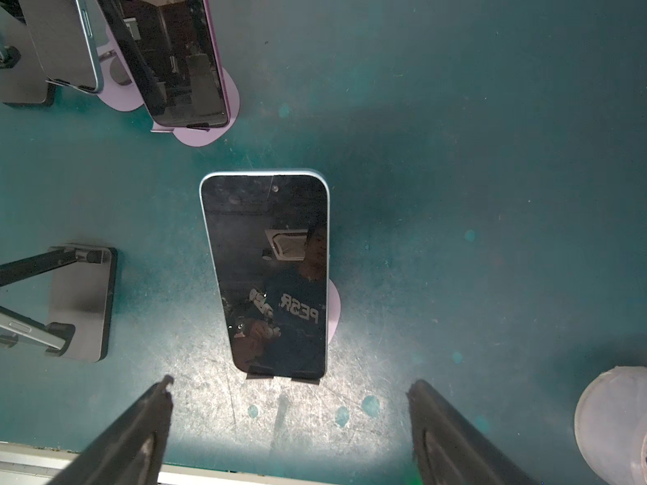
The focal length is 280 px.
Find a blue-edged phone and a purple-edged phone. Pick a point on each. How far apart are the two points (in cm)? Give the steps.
Blue-edged phone: pixel (266, 275), depth ≈ 16.9 cm
Purple-edged phone: pixel (180, 64), depth ≈ 20.6 cm
Gap across the image ≈ 15.7 cm
Depth gap = 20.6 - 16.9 = 3.7 cm
Distance = √(gap across the image² + depth gap²) = √(15.7² + 3.7²) = 16.1 cm
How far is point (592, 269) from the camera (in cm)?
23.5
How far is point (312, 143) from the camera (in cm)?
27.9
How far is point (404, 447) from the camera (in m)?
0.249
